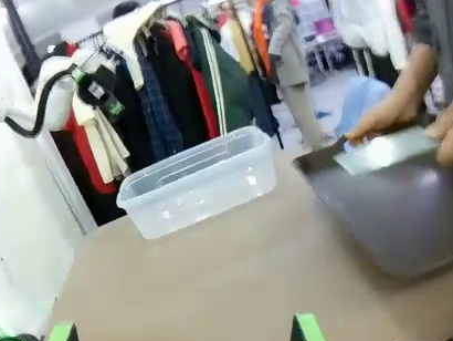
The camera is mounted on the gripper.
What is the real-world size of the box near (199, 183) at its longest? A rough figure will do. Tell me briefly.
0.30 m end to end.
Please give distance of the tray near (410, 210) from the box near (199, 183). A rough figure will do. Tell me briefly.
Estimated: 0.41 m.
